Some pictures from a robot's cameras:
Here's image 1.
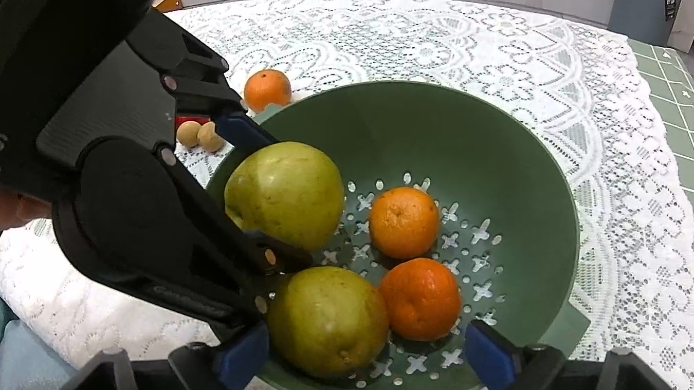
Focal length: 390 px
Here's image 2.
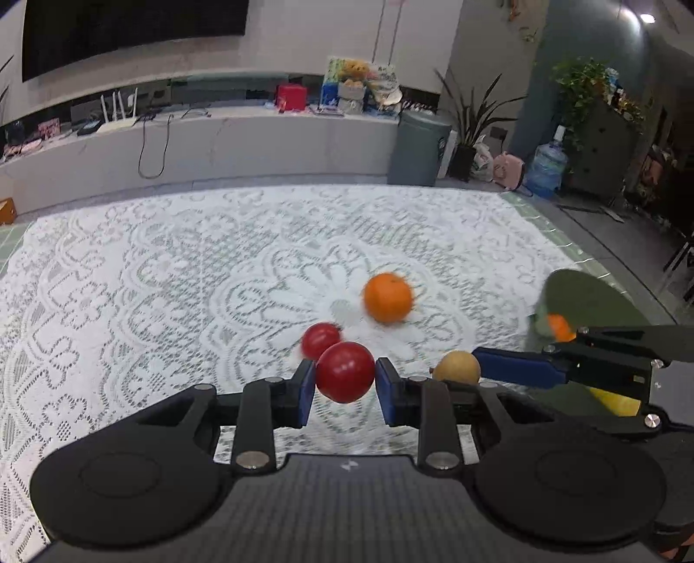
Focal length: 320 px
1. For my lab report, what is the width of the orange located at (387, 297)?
1.8 inches
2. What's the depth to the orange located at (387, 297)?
11.1 inches
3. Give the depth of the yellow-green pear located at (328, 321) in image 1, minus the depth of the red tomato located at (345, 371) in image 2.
1.0 inches
